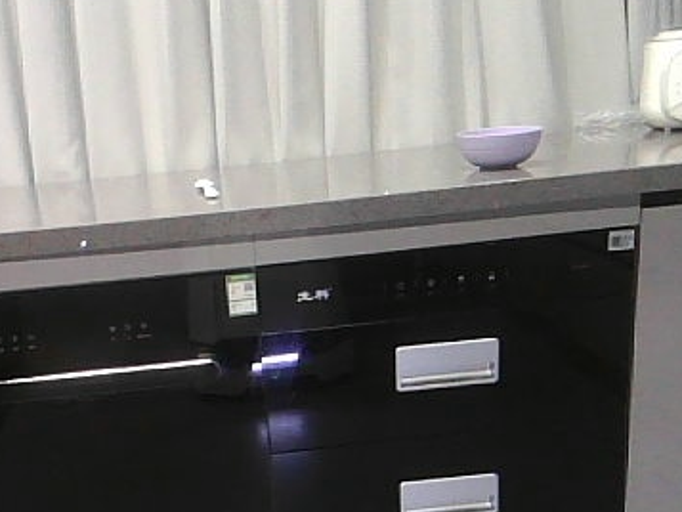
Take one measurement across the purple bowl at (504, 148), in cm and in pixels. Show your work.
Actual size: about 12.1 cm
Opposite edges: (459, 148), (535, 148)
Apparent size = 535 - 459 = 76 px
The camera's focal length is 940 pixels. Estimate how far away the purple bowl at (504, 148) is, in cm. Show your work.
Depth = focal length * actual size / apparent size = 940 * 12.1 / 76 = 149.7 cm
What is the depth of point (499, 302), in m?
1.480
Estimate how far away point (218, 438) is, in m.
1.507
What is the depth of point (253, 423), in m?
1.502
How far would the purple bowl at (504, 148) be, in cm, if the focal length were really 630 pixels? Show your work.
Depth = focal length * actual size / apparent size = 630 * 12.1 / 76 = 100.3 cm
